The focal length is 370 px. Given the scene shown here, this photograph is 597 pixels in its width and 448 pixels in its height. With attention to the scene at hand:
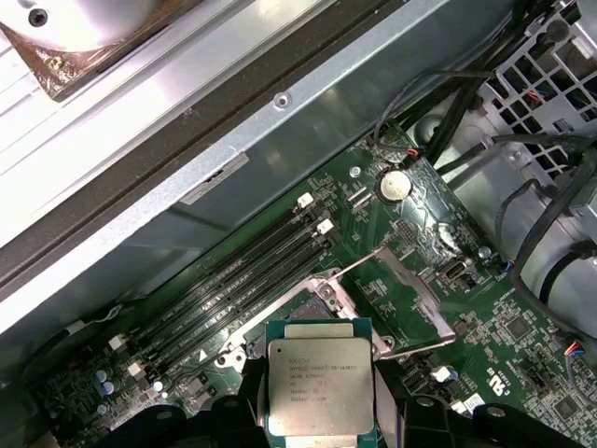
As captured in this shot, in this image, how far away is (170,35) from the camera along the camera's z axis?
280 mm

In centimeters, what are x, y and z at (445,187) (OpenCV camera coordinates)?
(9.9, -2.8, 24.7)

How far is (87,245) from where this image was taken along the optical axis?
0.323ft

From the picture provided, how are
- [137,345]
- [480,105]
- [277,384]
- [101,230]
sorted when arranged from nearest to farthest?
[101,230] < [277,384] < [137,345] < [480,105]

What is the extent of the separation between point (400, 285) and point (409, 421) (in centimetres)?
15.1

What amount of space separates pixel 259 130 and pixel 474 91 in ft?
0.702

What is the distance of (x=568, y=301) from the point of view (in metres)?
0.251

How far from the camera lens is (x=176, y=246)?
0.192m

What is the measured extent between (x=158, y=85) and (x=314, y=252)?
0.570 feet

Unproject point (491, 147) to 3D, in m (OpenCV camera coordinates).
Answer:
(0.138, -0.058, 0.262)

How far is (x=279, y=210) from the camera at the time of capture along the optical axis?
0.804 feet

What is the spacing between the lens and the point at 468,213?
245 mm

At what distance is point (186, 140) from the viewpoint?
0.323 feet

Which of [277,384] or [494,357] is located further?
[494,357]

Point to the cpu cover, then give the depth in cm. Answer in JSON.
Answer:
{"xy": [424, 299], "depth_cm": 24.1}

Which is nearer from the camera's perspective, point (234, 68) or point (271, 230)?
point (271, 230)

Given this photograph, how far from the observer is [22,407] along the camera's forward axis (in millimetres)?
201

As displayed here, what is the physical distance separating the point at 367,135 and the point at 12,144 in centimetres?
26.6
